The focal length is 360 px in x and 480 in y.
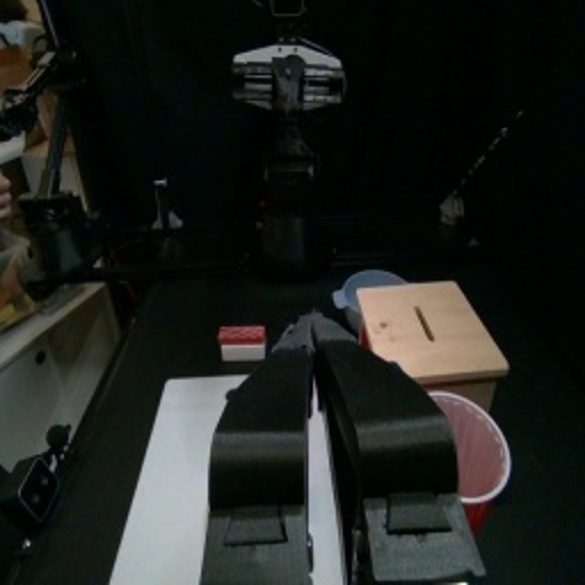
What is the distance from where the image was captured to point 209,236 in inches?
36.85

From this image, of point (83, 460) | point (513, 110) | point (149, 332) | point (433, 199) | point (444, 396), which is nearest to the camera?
point (444, 396)

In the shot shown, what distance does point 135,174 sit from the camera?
0.937 meters

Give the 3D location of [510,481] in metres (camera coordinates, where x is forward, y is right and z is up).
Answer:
(0.433, 0.264, -0.172)

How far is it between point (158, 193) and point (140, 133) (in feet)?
0.385

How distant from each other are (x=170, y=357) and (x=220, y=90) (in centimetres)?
54.0

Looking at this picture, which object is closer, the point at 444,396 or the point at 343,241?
the point at 444,396

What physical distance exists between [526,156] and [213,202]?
29.33 inches

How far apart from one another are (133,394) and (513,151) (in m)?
0.831

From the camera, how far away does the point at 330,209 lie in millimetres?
997

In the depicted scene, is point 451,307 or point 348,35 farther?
point 348,35

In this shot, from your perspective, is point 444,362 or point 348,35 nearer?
point 444,362

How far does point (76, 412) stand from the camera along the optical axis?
116.7cm

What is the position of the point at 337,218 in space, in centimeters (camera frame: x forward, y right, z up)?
(97.6, 11.5, 15.3)

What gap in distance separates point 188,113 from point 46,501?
71.0cm

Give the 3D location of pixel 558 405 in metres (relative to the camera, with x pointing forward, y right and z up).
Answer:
(0.516, 0.385, -0.123)

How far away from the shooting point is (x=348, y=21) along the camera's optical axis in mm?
833

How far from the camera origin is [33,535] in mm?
387

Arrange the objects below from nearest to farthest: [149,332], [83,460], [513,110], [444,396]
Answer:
[444,396] → [83,460] → [149,332] → [513,110]

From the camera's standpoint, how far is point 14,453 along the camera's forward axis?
929 mm

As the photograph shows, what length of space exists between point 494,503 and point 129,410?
0.488 meters

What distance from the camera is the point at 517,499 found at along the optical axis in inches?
16.39

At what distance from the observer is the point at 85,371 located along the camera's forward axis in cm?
119.4
